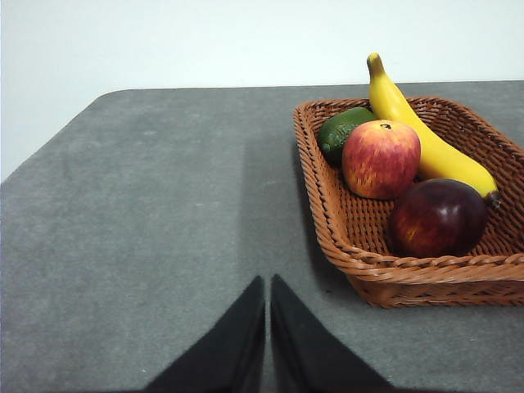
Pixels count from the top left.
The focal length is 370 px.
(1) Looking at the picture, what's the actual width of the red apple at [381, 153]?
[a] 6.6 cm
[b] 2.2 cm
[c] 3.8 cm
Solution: [a] 6.6 cm
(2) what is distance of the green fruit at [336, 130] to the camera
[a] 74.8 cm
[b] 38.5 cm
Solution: [b] 38.5 cm
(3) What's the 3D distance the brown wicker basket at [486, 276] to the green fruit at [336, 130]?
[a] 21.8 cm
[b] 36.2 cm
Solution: [a] 21.8 cm
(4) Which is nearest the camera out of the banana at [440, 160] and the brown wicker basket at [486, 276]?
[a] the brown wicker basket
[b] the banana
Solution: [a] the brown wicker basket
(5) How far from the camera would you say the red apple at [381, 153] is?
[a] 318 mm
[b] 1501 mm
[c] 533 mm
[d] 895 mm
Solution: [a] 318 mm
